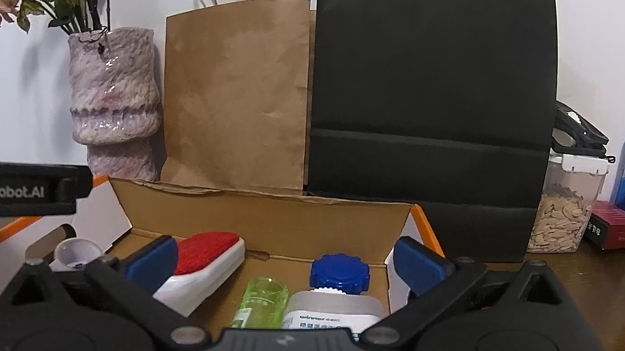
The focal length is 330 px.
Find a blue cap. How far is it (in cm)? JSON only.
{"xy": [340, 277], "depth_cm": 26.8}
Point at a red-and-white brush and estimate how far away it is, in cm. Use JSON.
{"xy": [206, 261], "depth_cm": 22.5}
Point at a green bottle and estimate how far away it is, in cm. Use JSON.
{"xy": [261, 299], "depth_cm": 21.5}
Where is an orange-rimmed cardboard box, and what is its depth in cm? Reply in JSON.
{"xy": [420, 220], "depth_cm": 25.4}
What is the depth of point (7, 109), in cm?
59.2
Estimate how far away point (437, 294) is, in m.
0.070
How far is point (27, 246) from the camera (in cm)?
21.1
